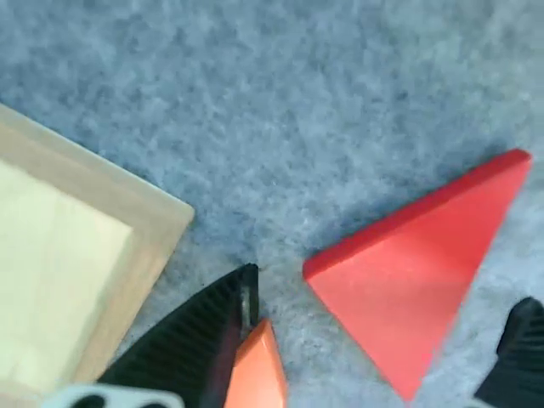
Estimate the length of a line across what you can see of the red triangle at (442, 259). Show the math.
Physical size: about 5.7 cm
Edges: (351, 335), (510, 204)
Size in the image = sqrt((510 - 351)^2 + (335 - 204)^2) = 206 px
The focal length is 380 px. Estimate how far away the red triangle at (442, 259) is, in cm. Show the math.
Distance from the camera = focal length * physical size / size in the image = 380 * 5.7 / 206 = 10.5 cm
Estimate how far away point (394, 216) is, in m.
0.107
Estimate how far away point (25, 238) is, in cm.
11.8
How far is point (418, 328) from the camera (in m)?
0.114
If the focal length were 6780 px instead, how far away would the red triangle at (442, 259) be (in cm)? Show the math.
Distance from the camera = focal length * physical size / size in the image = 6780 * 5.7 / 206 = 187.6 cm
